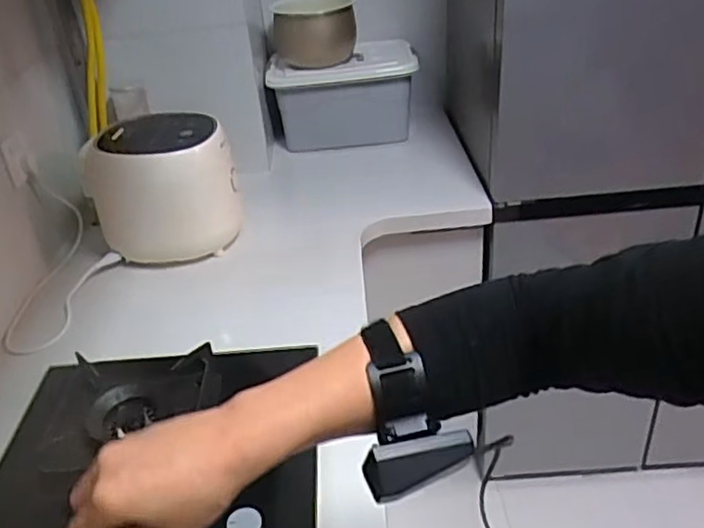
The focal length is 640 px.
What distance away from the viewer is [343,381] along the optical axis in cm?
42.4

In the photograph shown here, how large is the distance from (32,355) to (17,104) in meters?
0.557

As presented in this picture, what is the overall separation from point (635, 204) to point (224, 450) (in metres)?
1.227

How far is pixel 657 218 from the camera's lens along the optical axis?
141.7 centimetres

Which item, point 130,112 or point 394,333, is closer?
point 394,333

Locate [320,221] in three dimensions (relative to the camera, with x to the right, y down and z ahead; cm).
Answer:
(-7.6, -10.3, 155.0)

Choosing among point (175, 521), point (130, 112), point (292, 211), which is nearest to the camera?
point (175, 521)

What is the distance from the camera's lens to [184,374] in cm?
92.2

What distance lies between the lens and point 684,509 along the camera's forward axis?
1.801m

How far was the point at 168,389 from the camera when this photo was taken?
0.909 metres

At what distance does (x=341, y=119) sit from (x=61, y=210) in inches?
28.18

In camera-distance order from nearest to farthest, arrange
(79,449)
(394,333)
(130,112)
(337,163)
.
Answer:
(394,333), (79,449), (130,112), (337,163)

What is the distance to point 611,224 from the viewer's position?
1425mm

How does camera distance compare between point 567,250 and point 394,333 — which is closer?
point 394,333

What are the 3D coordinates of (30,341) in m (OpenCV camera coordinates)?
(-0.569, 0.137, 1.114)

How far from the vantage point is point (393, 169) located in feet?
5.492

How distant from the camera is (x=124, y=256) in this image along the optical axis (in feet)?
4.100

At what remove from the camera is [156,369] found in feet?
3.017

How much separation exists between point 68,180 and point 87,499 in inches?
39.14

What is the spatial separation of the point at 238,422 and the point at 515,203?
107.8 centimetres

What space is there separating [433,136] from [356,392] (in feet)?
4.580

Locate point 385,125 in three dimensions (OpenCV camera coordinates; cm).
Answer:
(8.8, -36.3, 167.4)

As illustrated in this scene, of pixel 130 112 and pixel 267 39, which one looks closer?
pixel 130 112
